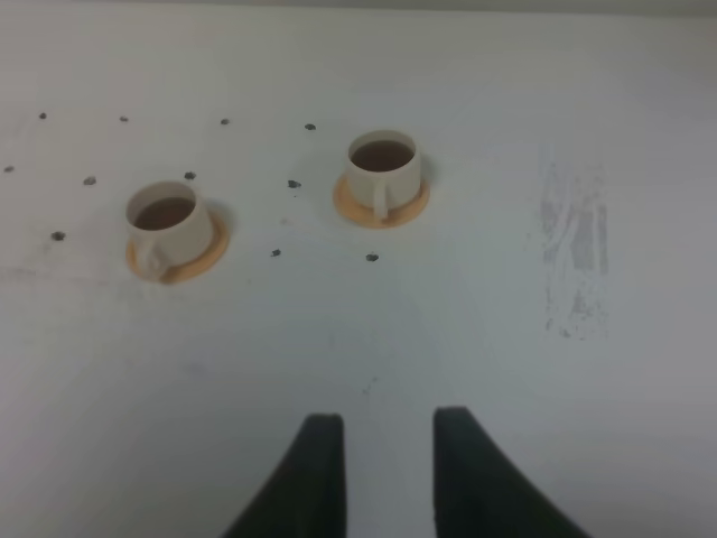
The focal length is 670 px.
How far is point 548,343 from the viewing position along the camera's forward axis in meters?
0.431

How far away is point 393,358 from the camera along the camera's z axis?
0.424 m

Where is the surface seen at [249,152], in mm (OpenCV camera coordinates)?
(-88, -99, 553)

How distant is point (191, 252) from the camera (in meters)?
0.461

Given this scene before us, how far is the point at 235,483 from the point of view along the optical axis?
36.7 cm

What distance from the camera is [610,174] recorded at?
0.528 metres

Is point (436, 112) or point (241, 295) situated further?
point (436, 112)

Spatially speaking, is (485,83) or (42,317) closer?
(42,317)

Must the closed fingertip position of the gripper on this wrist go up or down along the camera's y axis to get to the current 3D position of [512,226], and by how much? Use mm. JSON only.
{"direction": "up", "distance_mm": 65}

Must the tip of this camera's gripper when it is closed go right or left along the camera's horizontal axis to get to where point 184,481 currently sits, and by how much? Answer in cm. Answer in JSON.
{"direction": "left", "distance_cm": 9.8}

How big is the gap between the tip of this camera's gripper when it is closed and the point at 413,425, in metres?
0.281

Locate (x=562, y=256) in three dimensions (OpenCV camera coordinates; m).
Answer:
(0.146, -0.012, 0.477)

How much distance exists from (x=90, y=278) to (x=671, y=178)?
436mm

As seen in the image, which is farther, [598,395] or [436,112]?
[436,112]

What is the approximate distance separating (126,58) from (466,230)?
1.215ft

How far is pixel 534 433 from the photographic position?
0.392 metres

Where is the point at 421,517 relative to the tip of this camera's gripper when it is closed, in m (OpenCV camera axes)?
(0.030, 0.098, 0.239)

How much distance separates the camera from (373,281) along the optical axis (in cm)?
46.5

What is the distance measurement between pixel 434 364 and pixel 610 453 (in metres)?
0.111

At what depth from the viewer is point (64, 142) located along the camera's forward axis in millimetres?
563

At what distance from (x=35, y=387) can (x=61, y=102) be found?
0.295m

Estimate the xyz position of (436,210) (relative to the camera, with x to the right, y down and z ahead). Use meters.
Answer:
(0.061, -0.048, 0.510)

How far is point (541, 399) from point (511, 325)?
0.055 metres

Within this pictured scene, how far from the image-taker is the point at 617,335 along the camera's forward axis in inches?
17.10

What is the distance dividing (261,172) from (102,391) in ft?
0.702
